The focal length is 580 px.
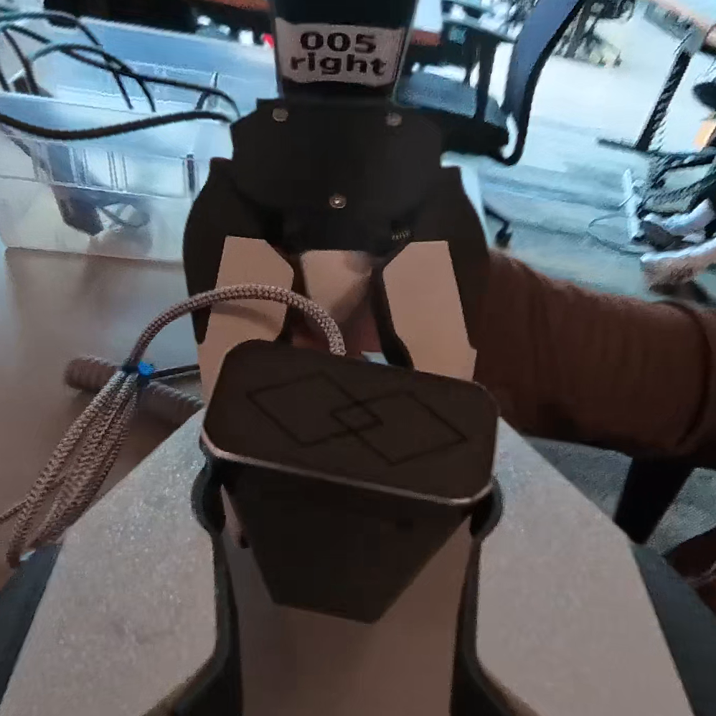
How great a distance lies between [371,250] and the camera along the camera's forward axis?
0.712ft

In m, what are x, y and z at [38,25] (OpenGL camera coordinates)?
(-0.250, 0.248, -0.511)

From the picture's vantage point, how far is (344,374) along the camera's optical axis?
106 millimetres

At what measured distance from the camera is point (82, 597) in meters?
0.076

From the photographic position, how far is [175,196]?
1.362 feet

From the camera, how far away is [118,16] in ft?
5.991

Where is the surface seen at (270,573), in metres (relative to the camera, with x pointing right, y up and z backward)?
(-0.024, -0.062, -0.151)

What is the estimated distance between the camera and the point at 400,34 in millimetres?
199

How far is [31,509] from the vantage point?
0.177 metres

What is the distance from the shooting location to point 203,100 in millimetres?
527

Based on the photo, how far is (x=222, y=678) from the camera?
6.6 centimetres
